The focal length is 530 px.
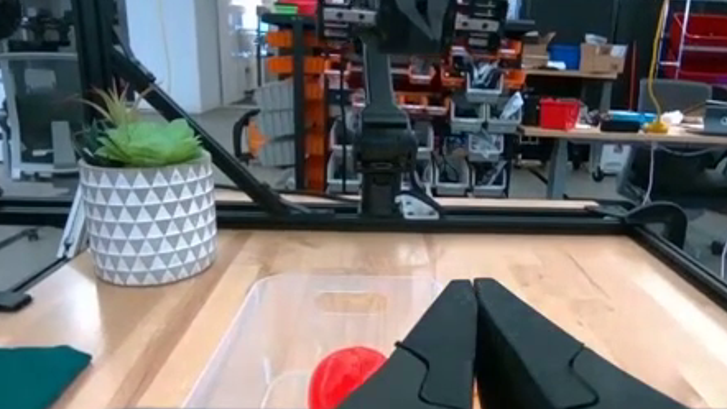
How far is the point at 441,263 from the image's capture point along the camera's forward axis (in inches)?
25.88

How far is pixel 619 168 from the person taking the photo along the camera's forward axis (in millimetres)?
4446

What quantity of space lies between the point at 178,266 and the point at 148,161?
4.63 inches

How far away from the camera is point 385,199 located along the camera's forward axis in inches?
30.07

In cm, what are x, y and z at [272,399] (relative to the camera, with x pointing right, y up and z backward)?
(-6.7, -14.7, -40.6)

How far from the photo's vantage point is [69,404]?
406mm

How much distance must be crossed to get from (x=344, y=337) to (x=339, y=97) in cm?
221.5

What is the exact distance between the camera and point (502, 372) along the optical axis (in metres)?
0.076

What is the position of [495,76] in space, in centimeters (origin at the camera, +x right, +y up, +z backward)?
(58.2, 56.1, -228.9)

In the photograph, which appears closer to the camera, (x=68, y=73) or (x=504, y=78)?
(x=504, y=78)

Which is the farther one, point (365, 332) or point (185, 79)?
point (185, 79)

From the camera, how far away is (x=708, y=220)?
345.8cm

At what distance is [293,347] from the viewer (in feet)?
1.566

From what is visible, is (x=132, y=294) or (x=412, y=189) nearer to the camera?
(x=132, y=294)

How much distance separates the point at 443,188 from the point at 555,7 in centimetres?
287.8

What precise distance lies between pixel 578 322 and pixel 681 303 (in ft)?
0.460

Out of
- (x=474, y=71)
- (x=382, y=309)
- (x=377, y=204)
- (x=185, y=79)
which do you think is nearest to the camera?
(x=382, y=309)

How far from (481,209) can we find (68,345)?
1.881 ft

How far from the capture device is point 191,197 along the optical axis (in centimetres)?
59.7

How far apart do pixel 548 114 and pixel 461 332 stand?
99.78 inches

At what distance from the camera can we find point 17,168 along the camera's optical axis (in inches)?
128.34

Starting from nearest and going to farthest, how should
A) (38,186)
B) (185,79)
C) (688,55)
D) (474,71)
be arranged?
(474,71)
(38,186)
(688,55)
(185,79)

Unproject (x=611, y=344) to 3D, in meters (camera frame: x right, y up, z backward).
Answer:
(0.232, -0.131, -0.475)
